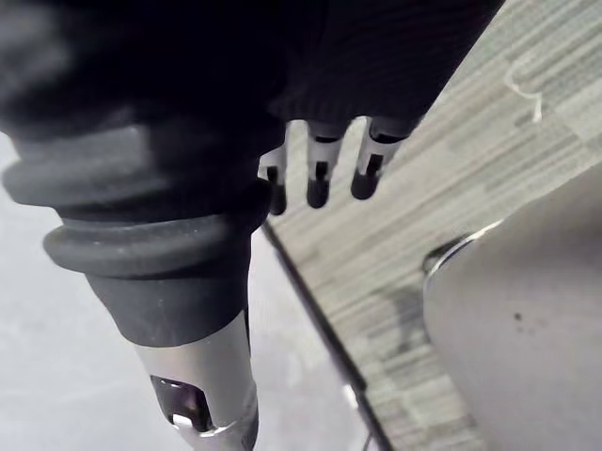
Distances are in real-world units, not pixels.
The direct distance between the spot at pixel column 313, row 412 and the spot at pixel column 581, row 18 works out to 78.1 cm.
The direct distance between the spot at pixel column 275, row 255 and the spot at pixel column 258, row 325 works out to 21.9 cm.
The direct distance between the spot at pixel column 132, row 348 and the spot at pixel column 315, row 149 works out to 26.1 cm.
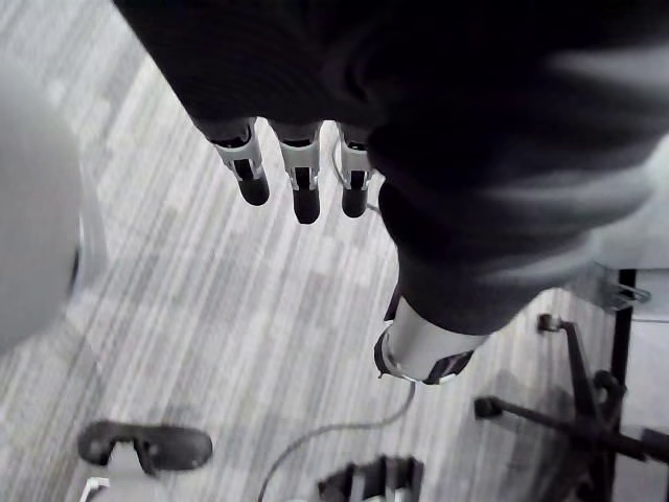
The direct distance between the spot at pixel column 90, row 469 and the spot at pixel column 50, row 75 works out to 61.0 cm.
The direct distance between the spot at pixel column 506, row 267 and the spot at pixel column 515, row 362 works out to 99.0 cm.
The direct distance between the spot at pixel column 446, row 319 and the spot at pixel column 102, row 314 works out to 58.6 cm.
